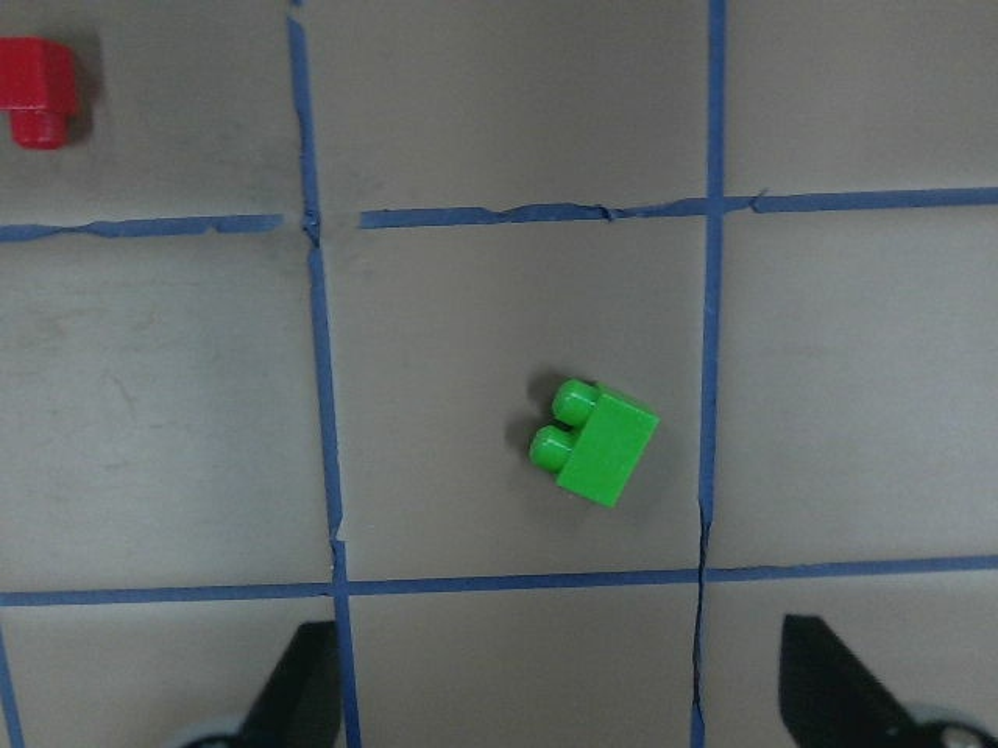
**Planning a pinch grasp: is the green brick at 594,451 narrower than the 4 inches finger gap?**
Yes.

